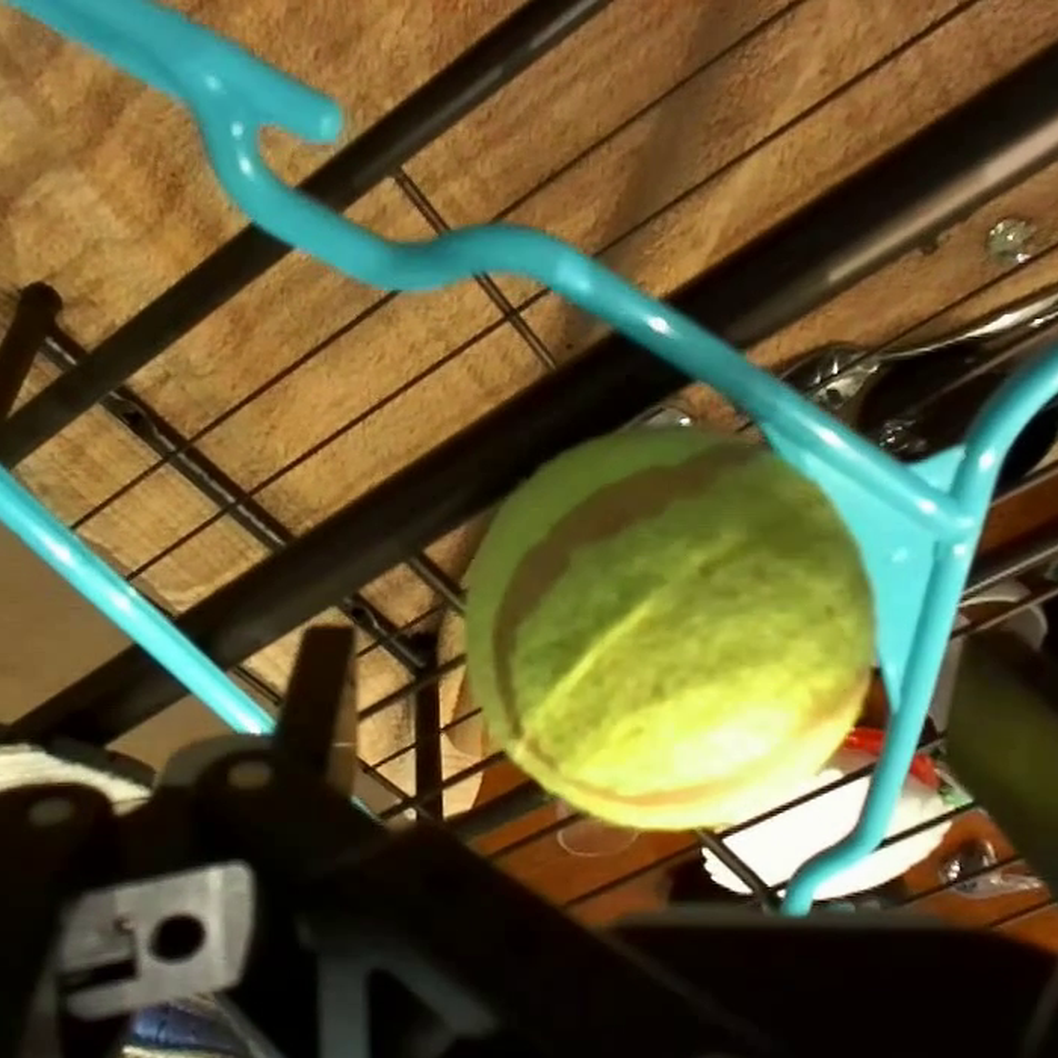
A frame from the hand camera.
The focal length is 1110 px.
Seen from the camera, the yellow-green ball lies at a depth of 15.3 centimeters.
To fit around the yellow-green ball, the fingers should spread 5.9 centimeters.
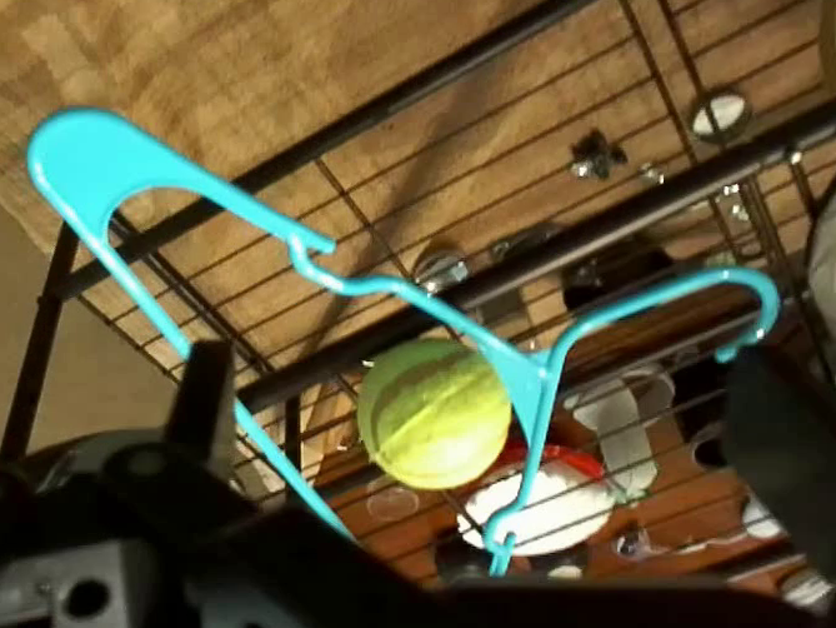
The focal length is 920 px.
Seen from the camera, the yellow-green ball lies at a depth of 36.6 centimeters.
